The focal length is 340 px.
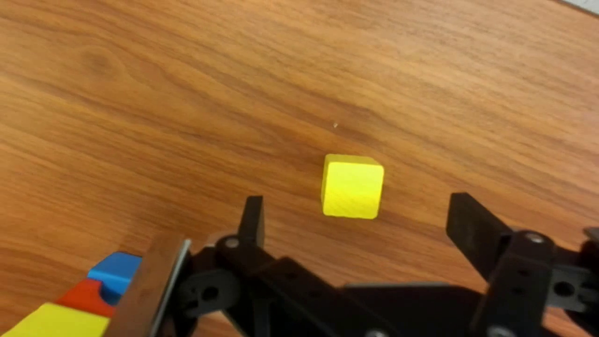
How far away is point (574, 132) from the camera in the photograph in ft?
0.658

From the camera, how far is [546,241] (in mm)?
117

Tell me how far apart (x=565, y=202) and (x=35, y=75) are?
33.0 cm

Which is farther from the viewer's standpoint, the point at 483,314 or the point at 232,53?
the point at 232,53

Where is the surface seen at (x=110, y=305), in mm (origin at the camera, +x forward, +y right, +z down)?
(171, -94, 68)

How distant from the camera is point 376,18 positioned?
19.2 cm

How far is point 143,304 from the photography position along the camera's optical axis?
8.6 centimetres

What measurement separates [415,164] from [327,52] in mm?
85

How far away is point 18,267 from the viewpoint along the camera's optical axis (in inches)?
9.20

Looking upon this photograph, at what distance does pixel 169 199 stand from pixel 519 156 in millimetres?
216

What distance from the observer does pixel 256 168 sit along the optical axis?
0.213m

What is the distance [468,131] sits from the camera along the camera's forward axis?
0.203 meters

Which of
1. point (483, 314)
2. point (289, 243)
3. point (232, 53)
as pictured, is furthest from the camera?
point (289, 243)

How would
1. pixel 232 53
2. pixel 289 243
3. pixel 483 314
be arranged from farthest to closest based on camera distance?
pixel 289 243
pixel 232 53
pixel 483 314

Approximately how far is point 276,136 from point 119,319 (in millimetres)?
141

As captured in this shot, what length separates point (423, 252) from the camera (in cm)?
22.0

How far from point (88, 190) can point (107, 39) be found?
0.094 meters

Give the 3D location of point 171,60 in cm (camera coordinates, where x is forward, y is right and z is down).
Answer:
(20.1, -7.5, -6.4)

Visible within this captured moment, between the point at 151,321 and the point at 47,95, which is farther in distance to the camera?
the point at 47,95

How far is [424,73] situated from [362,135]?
4.9 cm

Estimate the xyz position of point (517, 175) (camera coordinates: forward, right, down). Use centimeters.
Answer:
(20.7, 13.1, 0.3)

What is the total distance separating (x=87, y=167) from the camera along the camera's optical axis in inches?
8.54
